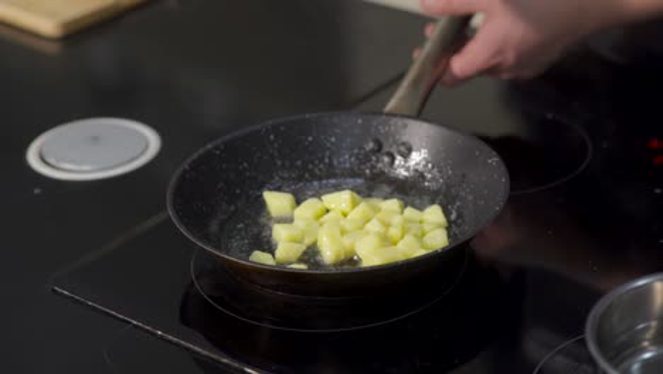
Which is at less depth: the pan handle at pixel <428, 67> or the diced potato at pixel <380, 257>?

The diced potato is nearer.

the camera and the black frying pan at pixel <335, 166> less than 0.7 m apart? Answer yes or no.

No.

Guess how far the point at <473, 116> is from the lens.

1.39 m.

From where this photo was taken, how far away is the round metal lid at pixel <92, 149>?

Estimated at 1.38 m.

